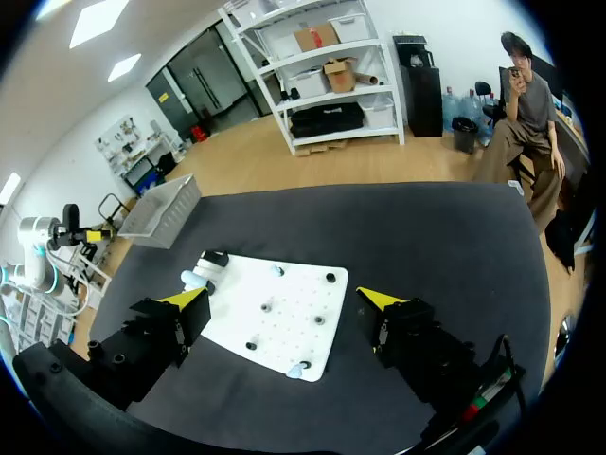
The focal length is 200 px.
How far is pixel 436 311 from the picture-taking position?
7.17 inches

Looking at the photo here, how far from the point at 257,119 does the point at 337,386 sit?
4.091m

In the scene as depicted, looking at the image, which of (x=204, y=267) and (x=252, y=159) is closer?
(x=204, y=267)

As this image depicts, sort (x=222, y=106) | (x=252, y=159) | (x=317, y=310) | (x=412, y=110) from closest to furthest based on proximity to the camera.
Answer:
(x=317, y=310)
(x=412, y=110)
(x=252, y=159)
(x=222, y=106)

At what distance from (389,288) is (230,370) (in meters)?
0.253

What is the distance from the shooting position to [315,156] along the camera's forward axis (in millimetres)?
1913

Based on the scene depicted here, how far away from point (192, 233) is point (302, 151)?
5.753ft

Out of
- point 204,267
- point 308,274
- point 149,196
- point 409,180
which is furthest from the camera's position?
point 409,180

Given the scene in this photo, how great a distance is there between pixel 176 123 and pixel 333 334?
5.257m

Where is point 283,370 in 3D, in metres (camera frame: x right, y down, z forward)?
(-0.008, 0.189, 0.204)

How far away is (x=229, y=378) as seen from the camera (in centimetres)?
21.5

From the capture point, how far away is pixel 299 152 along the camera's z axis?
79.89 inches

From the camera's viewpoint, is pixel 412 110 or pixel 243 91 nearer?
pixel 412 110

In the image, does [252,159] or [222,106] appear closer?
[252,159]

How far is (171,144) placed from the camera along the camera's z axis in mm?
3981

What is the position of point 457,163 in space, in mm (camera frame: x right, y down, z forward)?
(1392, -480, 1176)

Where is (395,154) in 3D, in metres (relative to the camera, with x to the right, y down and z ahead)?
(0.926, -0.583, 1.521)

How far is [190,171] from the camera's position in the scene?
308.1 cm

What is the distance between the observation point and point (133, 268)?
1.627 ft

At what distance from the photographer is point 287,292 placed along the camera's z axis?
0.279 meters

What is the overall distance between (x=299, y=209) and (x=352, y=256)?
0.491 ft

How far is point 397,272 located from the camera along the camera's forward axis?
240mm

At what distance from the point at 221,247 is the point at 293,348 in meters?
0.259
